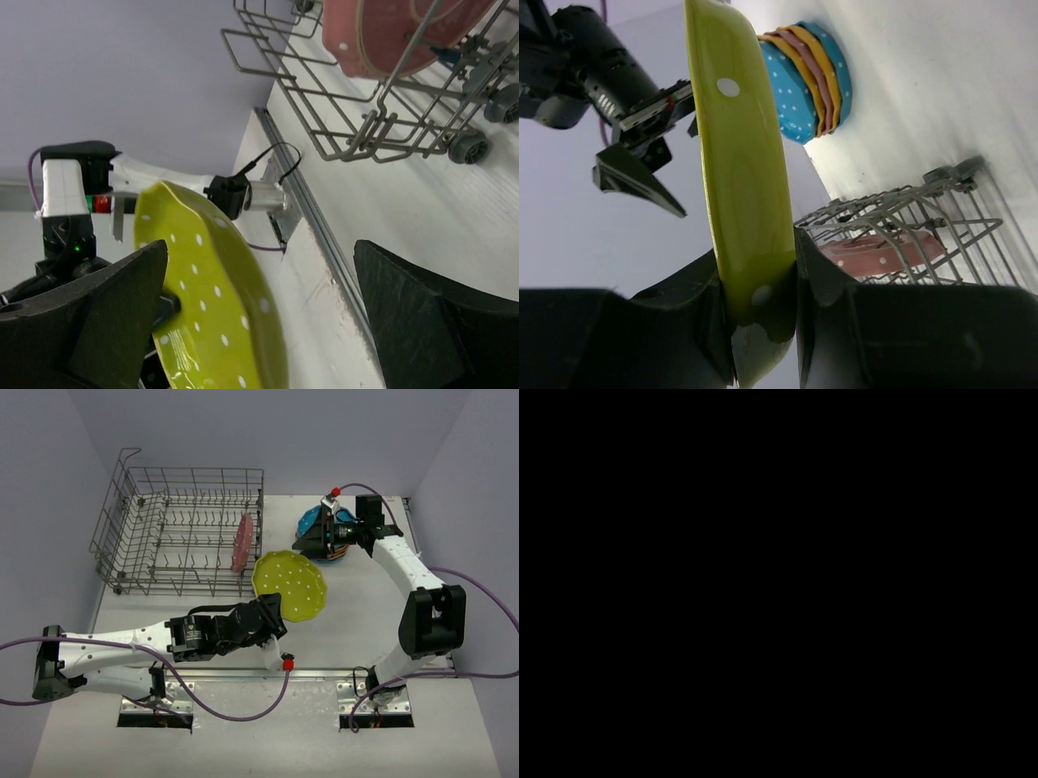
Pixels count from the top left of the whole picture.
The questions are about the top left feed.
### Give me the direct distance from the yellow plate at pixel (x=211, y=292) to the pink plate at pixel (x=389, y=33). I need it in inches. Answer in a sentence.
The pink plate at pixel (x=389, y=33) lies at a distance from the yellow plate at pixel (x=211, y=292) of about 9.0 inches.

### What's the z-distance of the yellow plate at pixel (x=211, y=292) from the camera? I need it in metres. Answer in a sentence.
The distance between the lens and the yellow plate at pixel (x=211, y=292) is 0.236 metres.

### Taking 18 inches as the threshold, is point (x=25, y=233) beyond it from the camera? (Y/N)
Y.

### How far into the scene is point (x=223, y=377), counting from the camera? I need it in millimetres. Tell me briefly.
From the lens, point (x=223, y=377) is about 237 millimetres away.

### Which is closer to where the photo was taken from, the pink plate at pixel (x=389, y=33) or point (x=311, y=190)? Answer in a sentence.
Between point (x=311, y=190) and the pink plate at pixel (x=389, y=33), the nearer to the camera turns out to be the pink plate at pixel (x=389, y=33).

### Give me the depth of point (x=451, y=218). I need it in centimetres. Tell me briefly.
The distance between the lens and point (x=451, y=218) is 32.9 centimetres.

